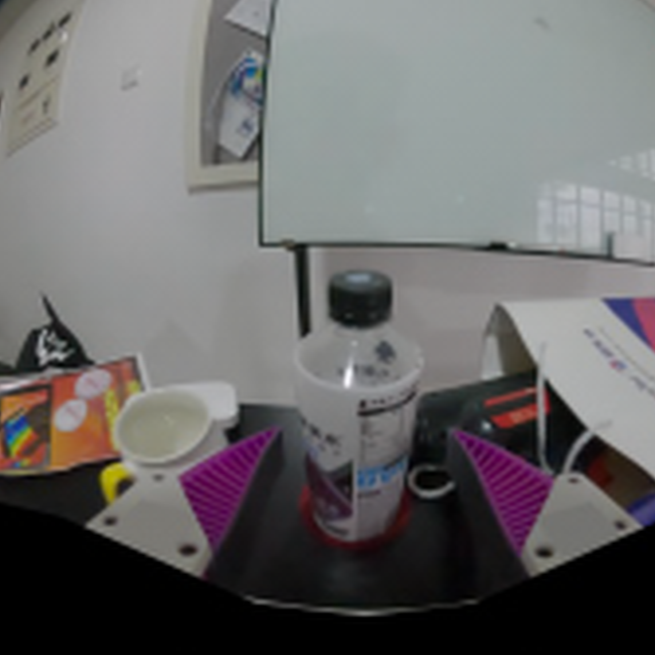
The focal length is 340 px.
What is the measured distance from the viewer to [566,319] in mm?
319

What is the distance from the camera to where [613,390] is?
21.8 cm

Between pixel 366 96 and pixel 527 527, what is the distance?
1.951ft

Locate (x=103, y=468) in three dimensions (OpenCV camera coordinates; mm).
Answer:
(-227, 143, 262)

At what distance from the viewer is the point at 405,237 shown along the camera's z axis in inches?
21.62

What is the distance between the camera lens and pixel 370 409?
0.494 feet

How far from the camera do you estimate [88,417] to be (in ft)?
1.06

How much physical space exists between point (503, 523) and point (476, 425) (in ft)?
0.59

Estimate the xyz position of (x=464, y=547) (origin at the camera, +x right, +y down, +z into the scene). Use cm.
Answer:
(9.6, 16.8, 20.2)

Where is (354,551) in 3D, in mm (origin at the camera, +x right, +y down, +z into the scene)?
(15, 165, 212)

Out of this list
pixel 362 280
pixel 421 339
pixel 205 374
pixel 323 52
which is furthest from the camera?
pixel 205 374

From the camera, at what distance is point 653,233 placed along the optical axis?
47.9cm

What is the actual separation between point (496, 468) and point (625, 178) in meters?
0.74

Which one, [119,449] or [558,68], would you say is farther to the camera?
[558,68]

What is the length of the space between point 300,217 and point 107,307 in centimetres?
106.8

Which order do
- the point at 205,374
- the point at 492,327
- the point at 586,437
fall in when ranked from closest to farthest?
1. the point at 586,437
2. the point at 492,327
3. the point at 205,374

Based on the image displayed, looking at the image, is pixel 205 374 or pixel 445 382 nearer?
pixel 445 382

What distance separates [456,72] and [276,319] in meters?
0.90

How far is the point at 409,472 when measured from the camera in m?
0.27

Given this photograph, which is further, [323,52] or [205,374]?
[205,374]

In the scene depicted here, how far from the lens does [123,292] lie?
1146mm

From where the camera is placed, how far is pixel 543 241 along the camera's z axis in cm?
52.4

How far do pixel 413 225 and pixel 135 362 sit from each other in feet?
1.60
